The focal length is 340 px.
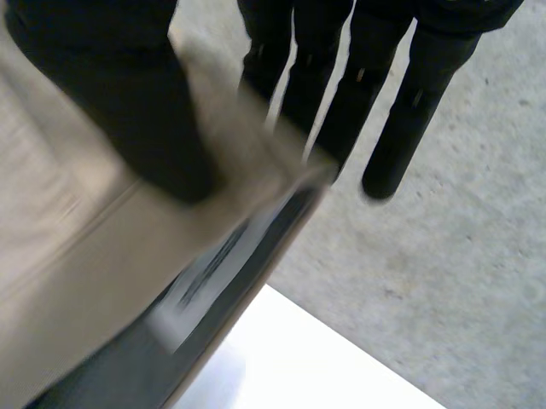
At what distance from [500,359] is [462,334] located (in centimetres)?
6.5

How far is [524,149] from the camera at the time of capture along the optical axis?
474 mm

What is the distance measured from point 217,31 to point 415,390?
0.665 meters

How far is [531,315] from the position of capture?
1.637 feet

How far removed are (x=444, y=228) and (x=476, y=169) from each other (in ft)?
0.324

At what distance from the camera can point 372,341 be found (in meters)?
0.556

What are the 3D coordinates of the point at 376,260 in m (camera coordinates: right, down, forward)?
(0.171, 0.094, 0.538)

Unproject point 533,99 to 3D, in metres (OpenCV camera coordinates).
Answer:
(0.368, -0.143, 0.465)

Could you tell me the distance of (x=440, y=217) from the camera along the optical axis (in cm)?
51.0

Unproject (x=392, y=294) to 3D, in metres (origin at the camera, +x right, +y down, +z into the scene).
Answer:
(0.198, 0.149, 0.539)

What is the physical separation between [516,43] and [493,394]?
0.527 m

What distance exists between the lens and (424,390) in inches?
21.57

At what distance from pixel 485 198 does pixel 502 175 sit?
0.041 m

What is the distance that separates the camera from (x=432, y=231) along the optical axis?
51.4 centimetres

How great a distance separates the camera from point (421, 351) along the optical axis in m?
0.541

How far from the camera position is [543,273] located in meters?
0.489

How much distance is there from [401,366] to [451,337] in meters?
0.094

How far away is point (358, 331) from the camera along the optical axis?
55.9 centimetres
